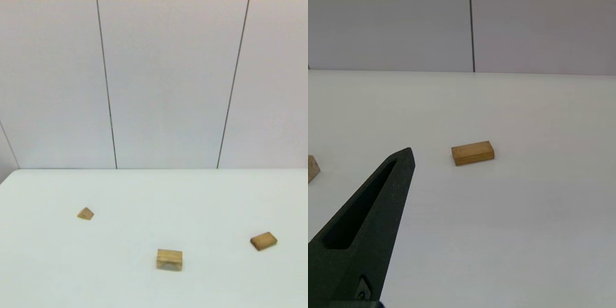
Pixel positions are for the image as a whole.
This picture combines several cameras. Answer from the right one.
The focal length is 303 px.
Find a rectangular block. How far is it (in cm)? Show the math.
Pixel: (473, 153)
Opposite edges: (452, 157), (493, 148)
Apparent size = √((493 − 452)² + (157 − 148)²) = 42 px
True size ≈ 6.2 cm
Depth = focal length × true size / apparent size = 303 × 6.2 / 42 = 44.7 cm
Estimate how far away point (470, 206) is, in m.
0.392
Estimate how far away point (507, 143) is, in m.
0.488
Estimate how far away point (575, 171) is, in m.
0.442
